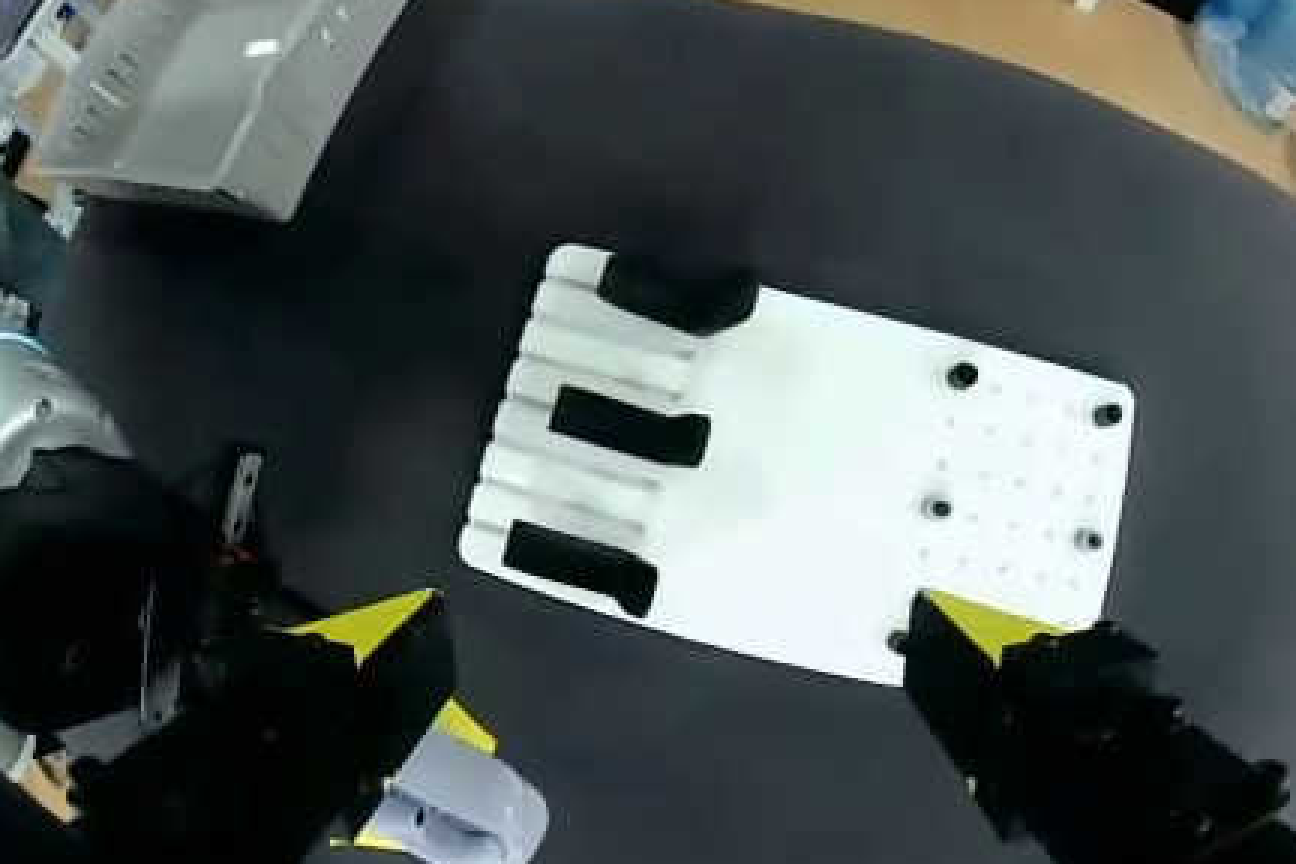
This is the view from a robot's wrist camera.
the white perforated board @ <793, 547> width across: 157 millimeters.
